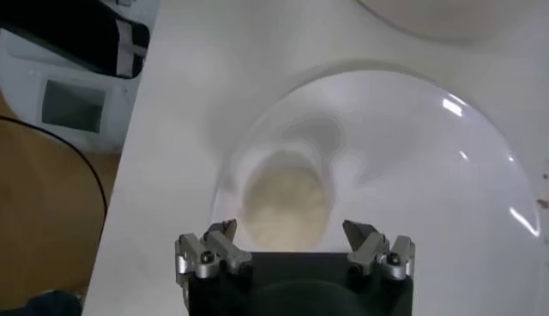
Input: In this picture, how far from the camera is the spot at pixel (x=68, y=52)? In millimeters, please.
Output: around 683 mm
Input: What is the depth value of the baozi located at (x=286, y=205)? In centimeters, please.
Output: around 28.0 cm
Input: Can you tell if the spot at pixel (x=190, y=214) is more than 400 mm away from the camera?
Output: no
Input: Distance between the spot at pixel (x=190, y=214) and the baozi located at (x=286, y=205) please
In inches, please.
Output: around 3.8 in
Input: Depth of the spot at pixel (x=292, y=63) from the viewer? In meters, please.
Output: around 0.299 m
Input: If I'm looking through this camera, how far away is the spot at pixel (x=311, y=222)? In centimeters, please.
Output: around 28.0 cm
